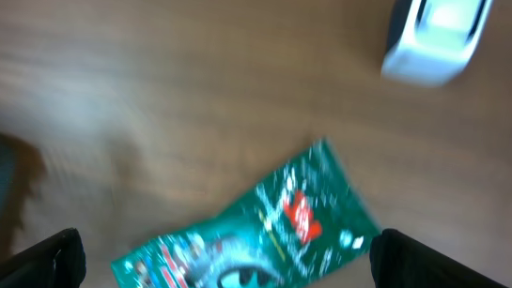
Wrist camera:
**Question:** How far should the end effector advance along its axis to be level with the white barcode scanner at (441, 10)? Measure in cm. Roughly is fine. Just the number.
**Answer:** 31

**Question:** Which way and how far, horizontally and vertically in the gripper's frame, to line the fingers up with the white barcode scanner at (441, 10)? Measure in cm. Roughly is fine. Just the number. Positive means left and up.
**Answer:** -24, 5

